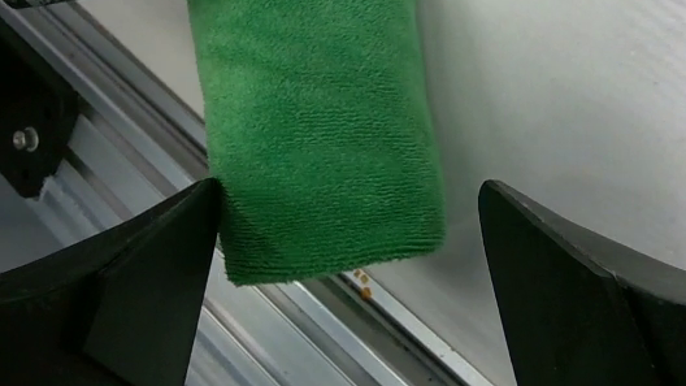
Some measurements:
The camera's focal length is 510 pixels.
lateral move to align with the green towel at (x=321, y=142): left: 7 millimetres
